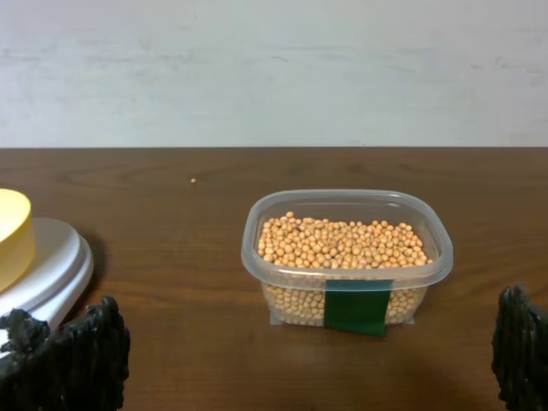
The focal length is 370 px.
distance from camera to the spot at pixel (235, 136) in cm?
~61.7cm.
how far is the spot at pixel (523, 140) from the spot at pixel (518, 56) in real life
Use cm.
~14.5cm.
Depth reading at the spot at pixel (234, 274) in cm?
~35.8cm.
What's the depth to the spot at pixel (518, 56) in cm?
~53.2cm.
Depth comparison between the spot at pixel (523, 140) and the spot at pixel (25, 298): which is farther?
The spot at pixel (523, 140).
